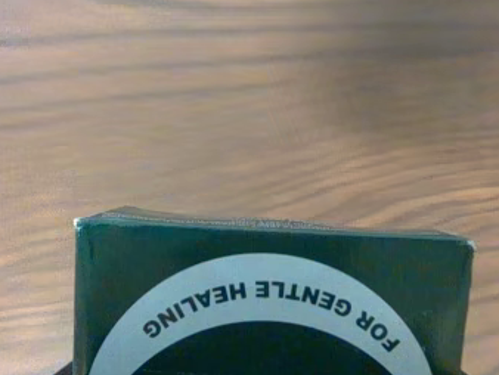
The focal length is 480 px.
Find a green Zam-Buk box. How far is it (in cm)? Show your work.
Pixel: (269, 331)
Endpoints: (75, 346), (461, 354)
Apparent size = sqrt((461 - 75)^2 + (354 - 346)^2) = 386 px
Real size ≈ 6.1 cm
Depth = focal length * real size / apparent size = 480 * 6.1 / 386 = 7.6 cm
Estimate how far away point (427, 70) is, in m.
0.243
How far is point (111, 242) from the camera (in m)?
0.075
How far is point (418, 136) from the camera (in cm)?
24.2
